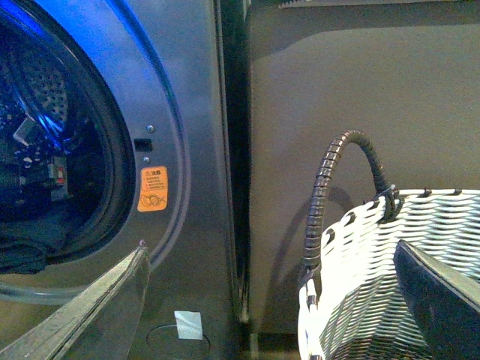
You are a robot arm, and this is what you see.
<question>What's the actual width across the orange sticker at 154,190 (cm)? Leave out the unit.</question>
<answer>3</answer>
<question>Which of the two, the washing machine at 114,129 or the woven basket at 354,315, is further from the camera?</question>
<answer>woven basket</answer>
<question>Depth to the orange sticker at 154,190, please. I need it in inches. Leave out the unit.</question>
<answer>14</answer>
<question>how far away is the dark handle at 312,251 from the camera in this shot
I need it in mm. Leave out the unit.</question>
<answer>207</answer>
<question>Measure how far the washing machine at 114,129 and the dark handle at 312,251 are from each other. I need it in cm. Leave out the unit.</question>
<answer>24</answer>
